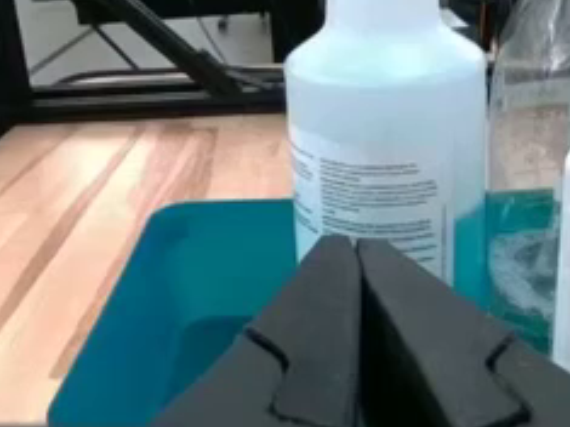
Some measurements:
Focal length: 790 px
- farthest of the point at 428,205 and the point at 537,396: point at 428,205
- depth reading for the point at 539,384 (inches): 3
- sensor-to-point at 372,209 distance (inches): 13
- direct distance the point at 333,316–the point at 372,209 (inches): 10
